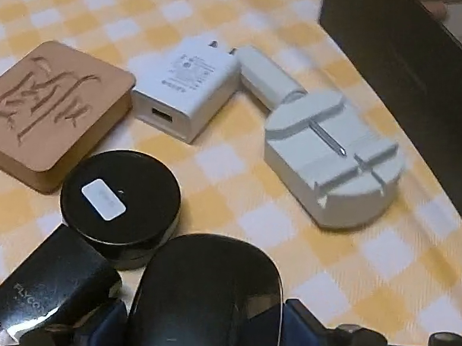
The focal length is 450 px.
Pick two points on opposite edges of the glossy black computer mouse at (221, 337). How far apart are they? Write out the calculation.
Real span ≈ 4.7 cm
Opposite edges: (126, 326), (278, 344)
Apparent span = √((278 - 126)² + (344 - 326)²) = 153 px
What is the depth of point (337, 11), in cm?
23.9
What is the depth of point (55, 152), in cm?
18.5
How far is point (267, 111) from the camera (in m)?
0.22
